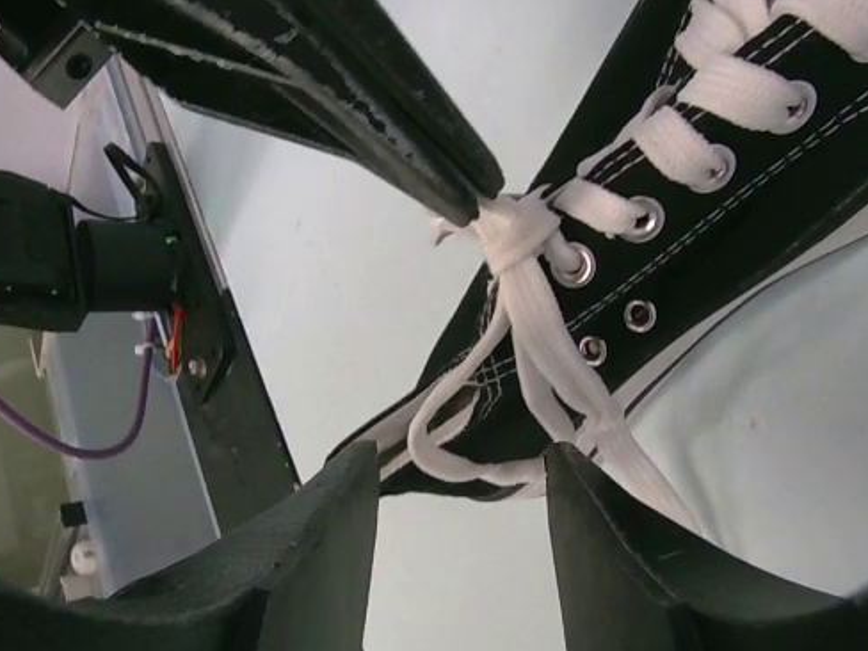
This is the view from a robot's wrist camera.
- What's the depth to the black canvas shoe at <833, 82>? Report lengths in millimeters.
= 121
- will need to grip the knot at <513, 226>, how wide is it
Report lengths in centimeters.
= 1.5
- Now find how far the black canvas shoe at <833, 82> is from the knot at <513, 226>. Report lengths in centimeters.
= 6.3
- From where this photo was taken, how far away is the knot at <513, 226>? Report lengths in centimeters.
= 14.2
